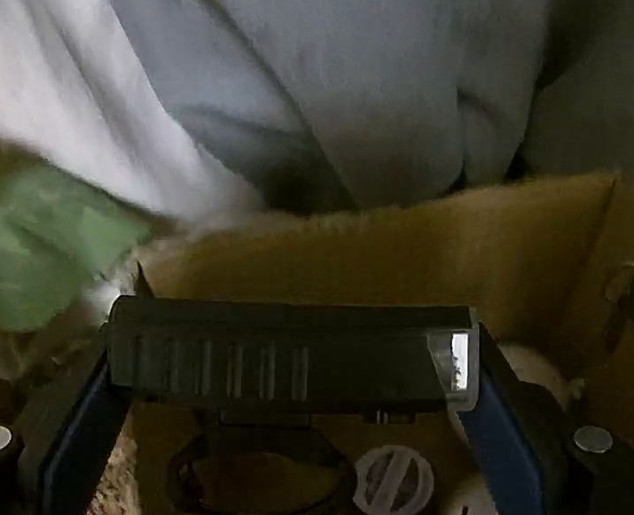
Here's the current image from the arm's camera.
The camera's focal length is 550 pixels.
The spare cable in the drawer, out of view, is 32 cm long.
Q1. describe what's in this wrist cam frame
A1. The camera looks down into an open brown cardboard box, with a ribbed black bar and dark gripper parts across the lower half. A pale round piece with a bar across it and some rounded whitish things are lower down. Grey and white fabric fills the top, and something green is at the left.

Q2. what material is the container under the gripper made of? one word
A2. Cardboard

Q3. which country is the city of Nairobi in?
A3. Kenya

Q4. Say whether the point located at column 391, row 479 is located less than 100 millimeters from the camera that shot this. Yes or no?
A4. no

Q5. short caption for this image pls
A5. Gripper over an open cardboard box

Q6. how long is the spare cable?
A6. 32 cm

